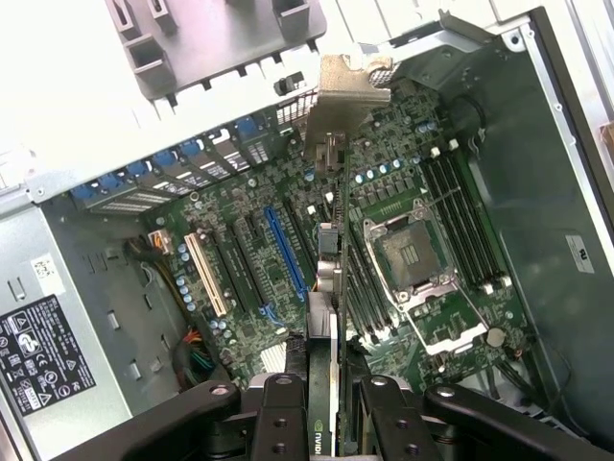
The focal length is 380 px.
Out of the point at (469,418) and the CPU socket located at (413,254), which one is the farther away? It's the CPU socket located at (413,254).
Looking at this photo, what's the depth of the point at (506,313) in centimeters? Close to 39.1 centimeters.
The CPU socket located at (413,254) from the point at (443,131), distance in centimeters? About 12.9 centimeters.
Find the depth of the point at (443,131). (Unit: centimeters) The point at (443,131) sits about 38.4 centimeters away.
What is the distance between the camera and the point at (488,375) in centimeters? About 40.2 centimeters.
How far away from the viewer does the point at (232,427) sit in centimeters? Its depth is about 9.7 centimeters.
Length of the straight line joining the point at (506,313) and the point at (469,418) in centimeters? About 34.4 centimeters, straight-line.
